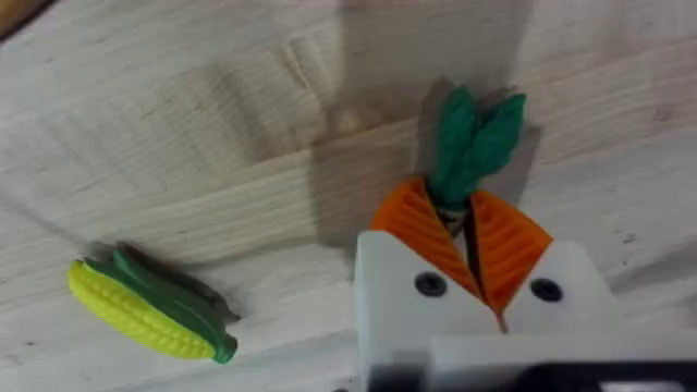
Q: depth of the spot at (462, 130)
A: around 7.1 inches
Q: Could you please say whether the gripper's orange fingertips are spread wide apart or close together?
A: The orange fingertips are close together.
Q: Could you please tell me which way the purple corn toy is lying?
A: The corn toy is actually yellow and green rather than purple.
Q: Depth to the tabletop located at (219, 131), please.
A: around 7.0 inches
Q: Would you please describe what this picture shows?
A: A white gripper with orange ribbed fingertips is at a dark green leafy-looking object on a pale wooden surface, with a toy corn cob lying to the left.
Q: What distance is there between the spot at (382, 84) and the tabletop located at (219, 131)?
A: around 3.0 inches
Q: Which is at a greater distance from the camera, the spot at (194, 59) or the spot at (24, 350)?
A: the spot at (24, 350)
